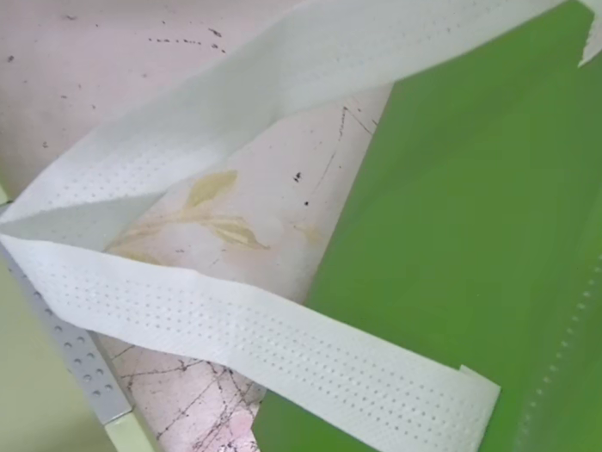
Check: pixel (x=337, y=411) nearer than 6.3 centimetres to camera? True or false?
false
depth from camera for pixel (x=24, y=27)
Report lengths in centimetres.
I'd estimate 32.3 centimetres.
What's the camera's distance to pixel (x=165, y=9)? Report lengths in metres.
Around 0.329 metres.
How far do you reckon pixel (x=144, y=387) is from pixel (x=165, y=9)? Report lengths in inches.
Approximately 6.8 inches.
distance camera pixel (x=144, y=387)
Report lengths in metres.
Roughly 0.329 metres.
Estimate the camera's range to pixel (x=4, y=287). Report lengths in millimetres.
I'd say 322 millimetres.
